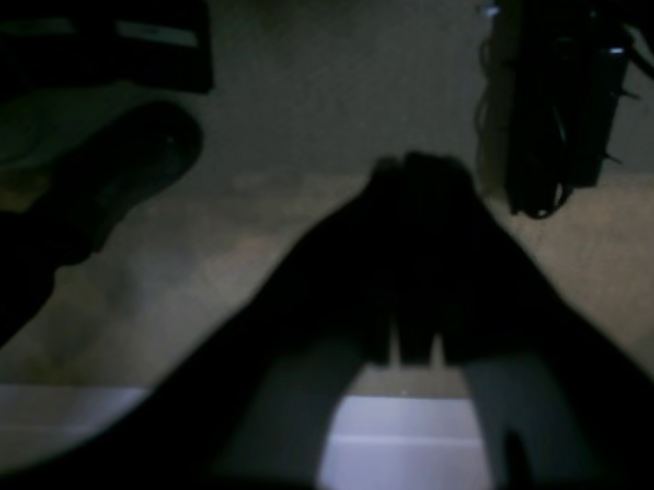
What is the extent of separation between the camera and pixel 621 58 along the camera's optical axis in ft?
1.626

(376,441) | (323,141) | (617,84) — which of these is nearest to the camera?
(617,84)

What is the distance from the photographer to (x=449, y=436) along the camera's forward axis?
1.066 meters

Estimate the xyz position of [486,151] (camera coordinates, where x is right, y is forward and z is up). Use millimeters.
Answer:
(228, 686, 135)

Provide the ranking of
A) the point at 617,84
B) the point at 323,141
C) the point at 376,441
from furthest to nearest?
the point at 376,441 > the point at 323,141 > the point at 617,84

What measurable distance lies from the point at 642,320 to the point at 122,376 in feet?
3.616

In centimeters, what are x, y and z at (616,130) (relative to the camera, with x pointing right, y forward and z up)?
(40.5, 64.0, 16.1)

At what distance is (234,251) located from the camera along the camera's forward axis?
0.896 m

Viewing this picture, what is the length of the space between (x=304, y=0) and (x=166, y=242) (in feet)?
1.593

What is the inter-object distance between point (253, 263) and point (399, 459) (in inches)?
20.59

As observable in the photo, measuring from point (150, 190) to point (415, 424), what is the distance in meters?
0.724

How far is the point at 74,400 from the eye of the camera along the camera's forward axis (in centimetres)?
118.2

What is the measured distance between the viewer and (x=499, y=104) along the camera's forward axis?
0.634 metres

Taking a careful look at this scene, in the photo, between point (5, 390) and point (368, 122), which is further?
point (5, 390)

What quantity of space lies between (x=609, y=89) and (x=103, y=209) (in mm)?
655

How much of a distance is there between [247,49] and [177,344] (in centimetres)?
66.9

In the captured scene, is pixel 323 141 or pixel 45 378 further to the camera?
pixel 45 378

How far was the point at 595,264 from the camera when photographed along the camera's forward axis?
79.9cm

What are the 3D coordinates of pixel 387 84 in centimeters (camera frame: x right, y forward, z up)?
(8.1, 64.5, 21.2)

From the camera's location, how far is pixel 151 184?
0.732 meters

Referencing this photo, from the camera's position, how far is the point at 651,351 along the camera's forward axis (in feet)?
3.015

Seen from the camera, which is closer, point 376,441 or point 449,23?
point 449,23

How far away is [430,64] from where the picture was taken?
0.617 meters
